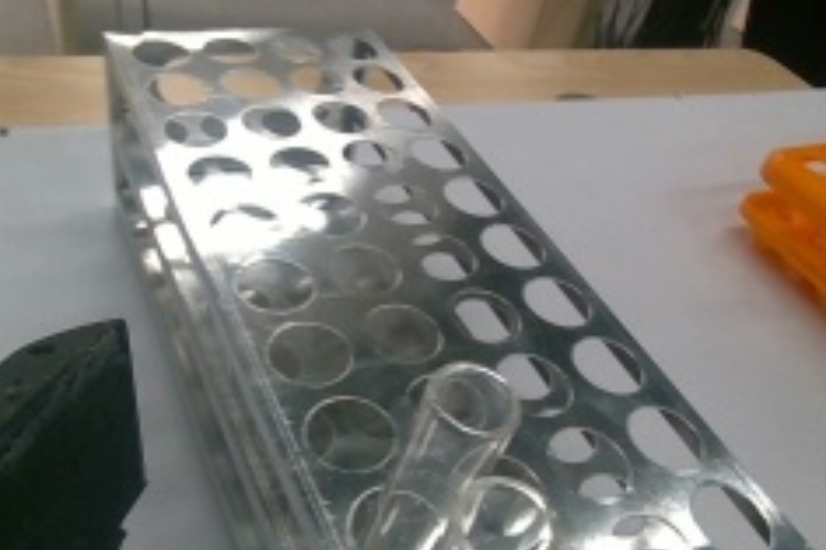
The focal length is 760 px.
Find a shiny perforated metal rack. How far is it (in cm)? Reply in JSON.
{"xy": [351, 264], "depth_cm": 19.6}
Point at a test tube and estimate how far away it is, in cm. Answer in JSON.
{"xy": [463, 422], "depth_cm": 16.8}
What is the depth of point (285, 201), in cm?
20.9
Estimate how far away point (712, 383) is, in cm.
30.6
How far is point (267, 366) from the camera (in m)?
0.167
